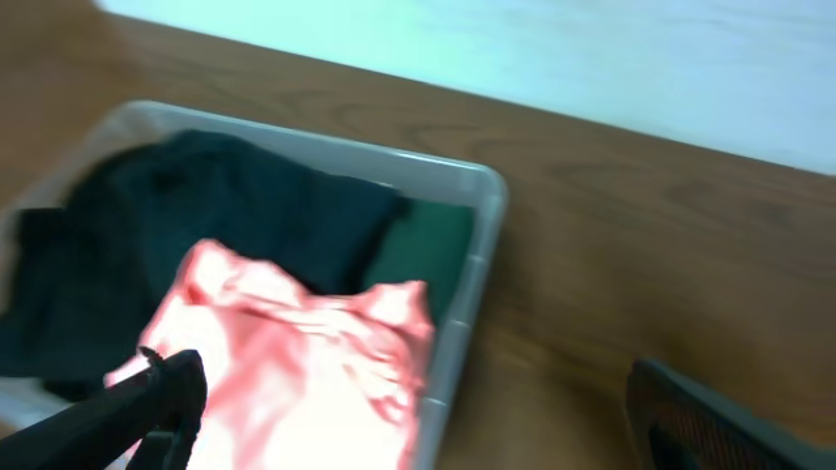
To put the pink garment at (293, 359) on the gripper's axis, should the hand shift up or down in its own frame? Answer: It's down.
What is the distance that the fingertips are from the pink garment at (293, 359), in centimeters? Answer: Close to 18.7 centimeters.
